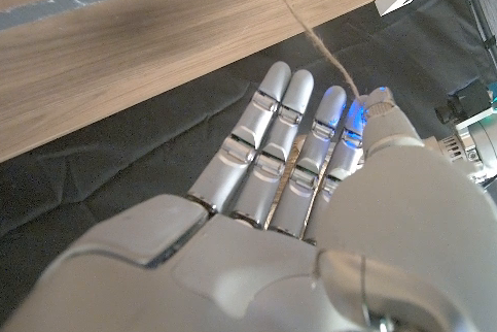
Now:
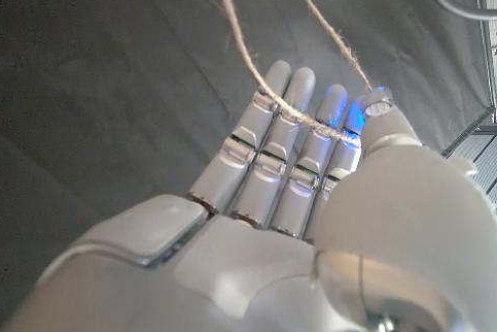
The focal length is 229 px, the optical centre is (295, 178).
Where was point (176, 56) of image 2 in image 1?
hidden
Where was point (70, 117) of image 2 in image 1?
hidden
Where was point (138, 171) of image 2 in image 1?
hidden
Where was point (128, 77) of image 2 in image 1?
hidden
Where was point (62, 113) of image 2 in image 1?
hidden
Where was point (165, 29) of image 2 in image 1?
hidden
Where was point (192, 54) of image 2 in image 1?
hidden
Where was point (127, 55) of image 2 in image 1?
hidden
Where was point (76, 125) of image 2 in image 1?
hidden
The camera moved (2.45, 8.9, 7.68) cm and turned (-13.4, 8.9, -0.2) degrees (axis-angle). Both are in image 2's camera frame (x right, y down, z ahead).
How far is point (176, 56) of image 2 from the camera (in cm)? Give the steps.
Match in image 1: hidden, so can't triangulate
Estimated depth: about 40.5 cm
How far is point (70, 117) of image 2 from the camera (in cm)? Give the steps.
Match in image 1: hidden, so can't triangulate
Estimated depth: about 36.1 cm
